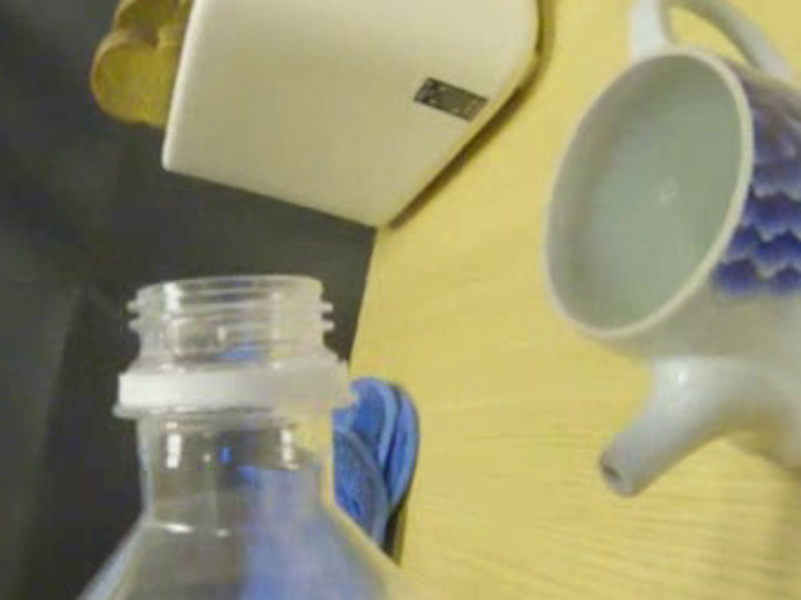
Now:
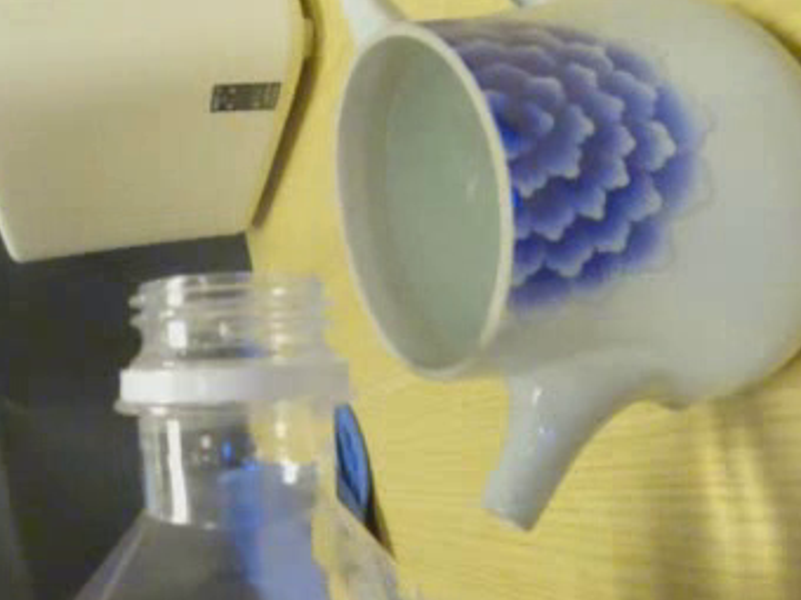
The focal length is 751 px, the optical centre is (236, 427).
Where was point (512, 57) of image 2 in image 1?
[775, 98]
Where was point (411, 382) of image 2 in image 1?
[493, 399]
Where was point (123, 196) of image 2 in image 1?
[290, 148]
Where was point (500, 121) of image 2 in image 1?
[757, 133]
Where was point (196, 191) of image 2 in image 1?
[358, 170]
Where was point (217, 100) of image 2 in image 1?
[425, 92]
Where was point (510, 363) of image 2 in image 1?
[669, 343]
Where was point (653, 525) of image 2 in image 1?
[684, 583]
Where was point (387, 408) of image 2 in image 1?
[455, 419]
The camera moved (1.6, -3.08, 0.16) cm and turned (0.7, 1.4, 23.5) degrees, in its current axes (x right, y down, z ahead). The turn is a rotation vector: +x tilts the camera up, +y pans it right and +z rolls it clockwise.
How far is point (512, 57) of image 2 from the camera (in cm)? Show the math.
Same point in image 1: (775, 98)
Lens distortion: too large to triangulate
Estimated depth ≈ 8.8 cm
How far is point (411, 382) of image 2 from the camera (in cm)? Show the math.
Same point in image 1: (493, 399)
Lens distortion: too large to triangulate
Estimated depth ≈ 32.3 cm
